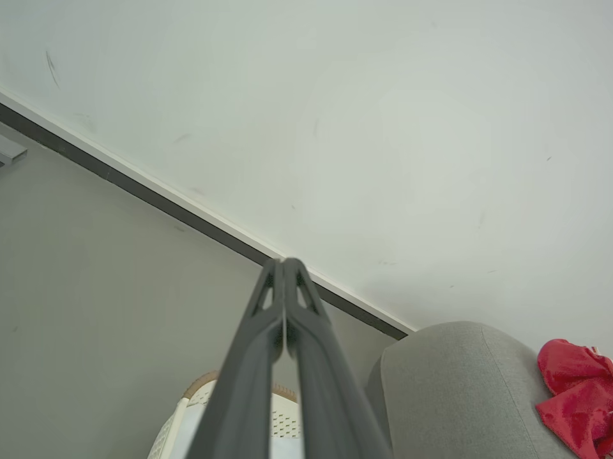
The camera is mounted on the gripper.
As for the white wall located at (x=378, y=127) and the spot at (x=449, y=308), the farther away is the spot at (x=449, y=308).
As for the spot at (x=37, y=140) and the spot at (x=532, y=209), the farther away is the spot at (x=532, y=209).
As for the spot at (x=9, y=219) and the spot at (x=248, y=271), the farther away is the spot at (x=248, y=271).
As for the spot at (x=306, y=201) and the spot at (x=350, y=331), the farther away is the spot at (x=350, y=331).
distance from the spot at (x=449, y=308) to the white wall located at (x=378, y=127) is roughly 585 millimetres
Straight-line distance, the spot at (x=248, y=271) to the spot at (x=37, y=140): 552 millimetres.
